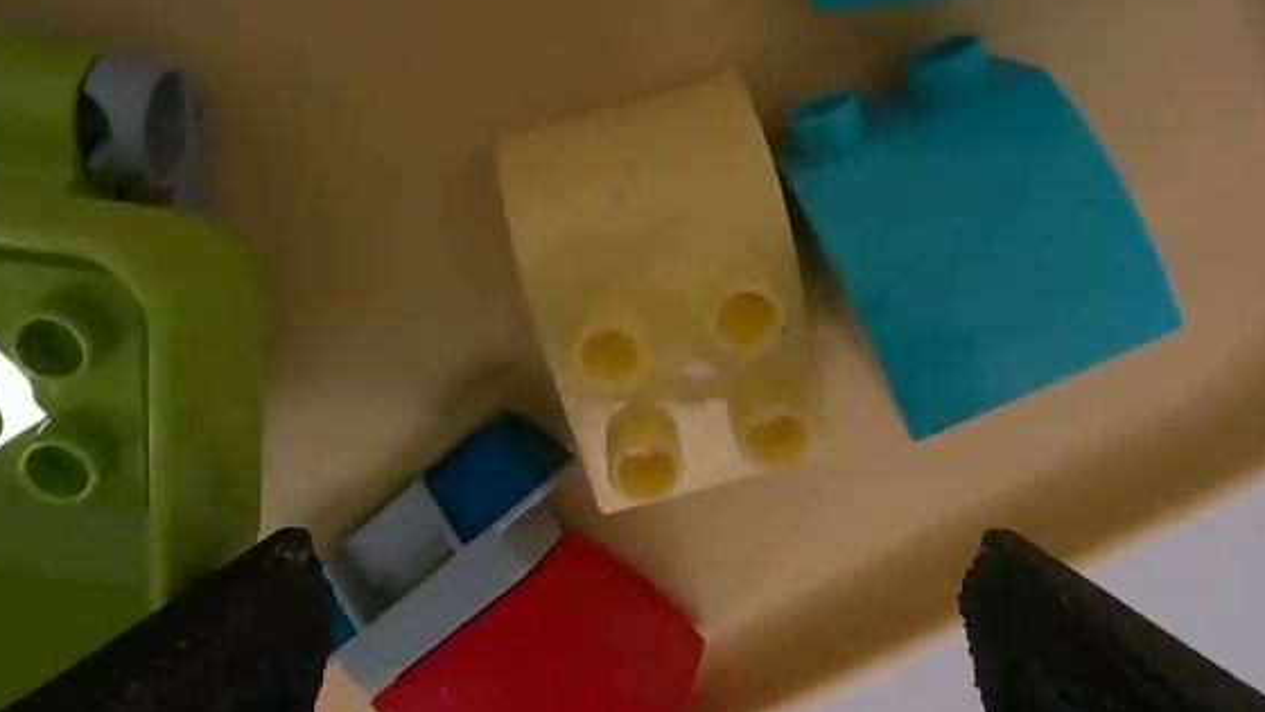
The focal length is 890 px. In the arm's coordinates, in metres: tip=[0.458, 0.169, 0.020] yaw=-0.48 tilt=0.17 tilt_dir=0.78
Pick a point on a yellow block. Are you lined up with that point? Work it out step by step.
Yellow block: at (662, 265)
Where the gripper would land: (635, 497)
Offset right in the picture: about 0.004 m
Offset up in the picture: about 0.030 m
Picture right, in the arm's axes = (cos(yaw), sin(yaw)) = (cos(-0.48), sin(-0.48)) = (0.887, -0.462)
Picture up, in the arm's axes = (-sin(yaw), cos(yaw)) = (0.462, 0.887)
Move = offset right * picture right + offset up * picture up = 0.004 * (0.887, -0.462) + 0.030 * (0.462, 0.887) = (0.017, 0.025) m
Target = tip + move = (0.458, 0.169) + (0.017, 0.025) = (0.475, 0.194) m
Length of the move = sqrt(0.017^2 + 0.025^2) = 0.030 m
Lined up (within 0.02 m)? 0.030 >= 0.02, so no
